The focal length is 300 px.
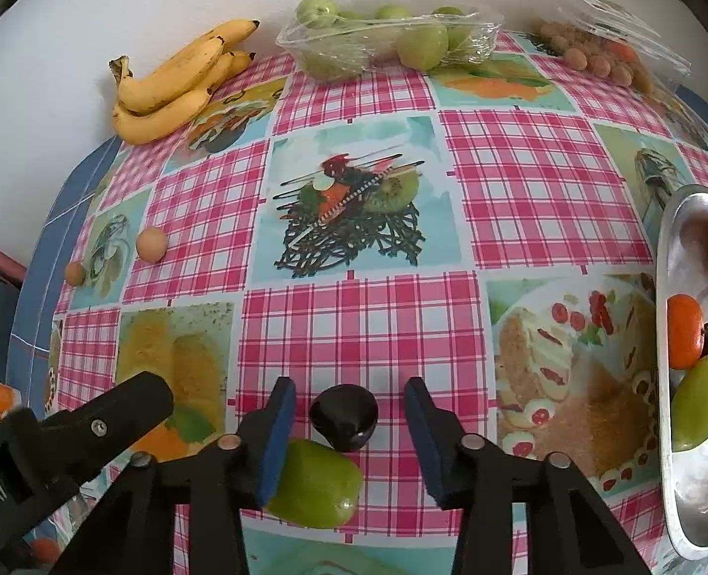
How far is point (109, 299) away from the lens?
0.644 ft

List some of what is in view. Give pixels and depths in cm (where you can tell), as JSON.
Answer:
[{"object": "dark plum", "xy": [345, 416], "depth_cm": 10.8}, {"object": "green mango", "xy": [316, 483], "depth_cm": 9.1}, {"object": "silver plate", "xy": [665, 284]}]

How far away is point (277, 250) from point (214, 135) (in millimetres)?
162

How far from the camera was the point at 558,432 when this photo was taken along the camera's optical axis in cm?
10.2

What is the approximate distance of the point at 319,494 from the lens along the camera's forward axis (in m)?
0.089

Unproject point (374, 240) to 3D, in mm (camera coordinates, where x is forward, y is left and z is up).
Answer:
(157, -11, 24)

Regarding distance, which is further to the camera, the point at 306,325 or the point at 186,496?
the point at 306,325

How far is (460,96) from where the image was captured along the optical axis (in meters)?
0.184

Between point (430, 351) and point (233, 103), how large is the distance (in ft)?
0.991

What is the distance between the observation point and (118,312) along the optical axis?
0.188m

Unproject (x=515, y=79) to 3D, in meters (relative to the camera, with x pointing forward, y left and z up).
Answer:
(0.186, -0.137, 0.180)

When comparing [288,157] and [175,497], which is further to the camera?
[288,157]

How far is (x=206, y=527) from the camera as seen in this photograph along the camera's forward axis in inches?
1.67

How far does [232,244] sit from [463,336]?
144 millimetres

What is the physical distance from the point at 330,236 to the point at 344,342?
0.193 feet

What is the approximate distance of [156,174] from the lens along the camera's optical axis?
240mm

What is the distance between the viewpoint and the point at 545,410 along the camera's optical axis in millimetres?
108

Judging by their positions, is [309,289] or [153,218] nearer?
[309,289]
